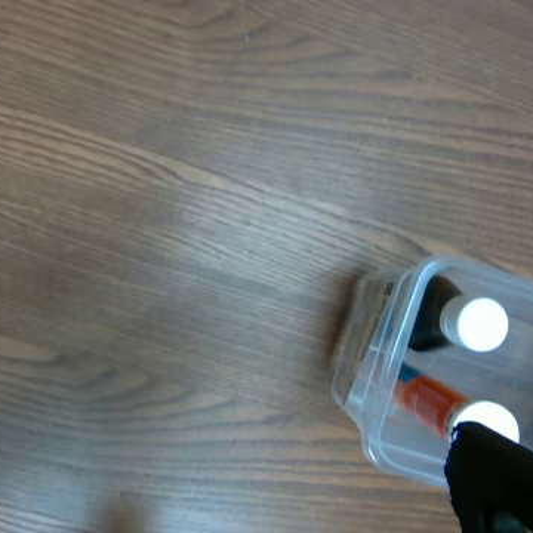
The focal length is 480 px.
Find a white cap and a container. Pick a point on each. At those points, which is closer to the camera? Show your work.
White cap: pixel (473, 323), depth ≈ 26.3 cm
Container: pixel (529, 376), depth ≈ 39.1 cm
Depths: 26.3 < 39.1
Closer: white cap
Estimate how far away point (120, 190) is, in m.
0.354
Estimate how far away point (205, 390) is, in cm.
36.5
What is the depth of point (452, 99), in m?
0.380
